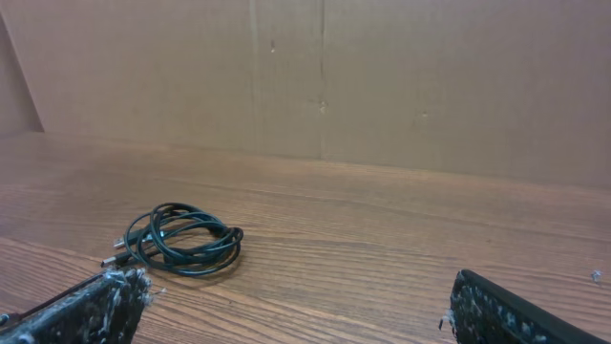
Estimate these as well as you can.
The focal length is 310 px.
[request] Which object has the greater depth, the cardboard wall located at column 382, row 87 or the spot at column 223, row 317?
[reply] Probably the cardboard wall located at column 382, row 87.
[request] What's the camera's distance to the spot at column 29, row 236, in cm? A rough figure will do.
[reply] Close to 43 cm.
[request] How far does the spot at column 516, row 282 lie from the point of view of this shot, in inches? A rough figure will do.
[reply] Depth: 13 in.
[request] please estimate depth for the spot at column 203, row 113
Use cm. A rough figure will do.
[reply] Roughly 70 cm.
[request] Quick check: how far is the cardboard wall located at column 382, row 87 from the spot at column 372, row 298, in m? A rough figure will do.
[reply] Around 0.38 m.
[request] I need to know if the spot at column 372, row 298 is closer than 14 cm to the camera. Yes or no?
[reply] no
